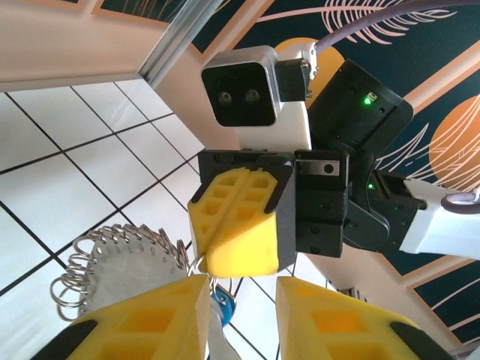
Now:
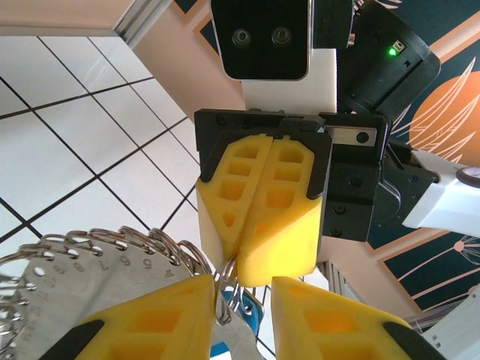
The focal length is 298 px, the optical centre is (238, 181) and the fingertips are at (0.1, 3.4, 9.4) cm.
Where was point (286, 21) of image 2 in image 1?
[253, 85]
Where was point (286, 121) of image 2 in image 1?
[262, 157]
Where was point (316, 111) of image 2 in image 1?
[292, 149]
